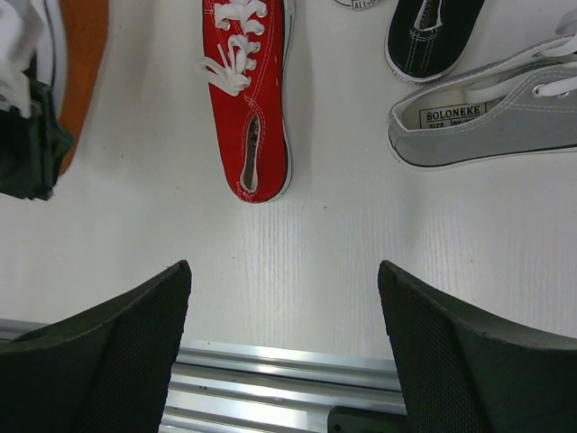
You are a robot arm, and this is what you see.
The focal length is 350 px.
What lateral offset do the fingertips have to make up to be aligned with the red shoe @ (247, 32)?
=> 3.0cm left
what depth is the grey sneaker @ (508, 107) at
=> 23.2cm
How far would the fingers have to move in a straight line to touch the black sneaker @ (429, 31)?
=> 18.8cm
The red shoe @ (247, 32): still ahead of the fingertips after they advance 50cm in the direction they face?
=> no
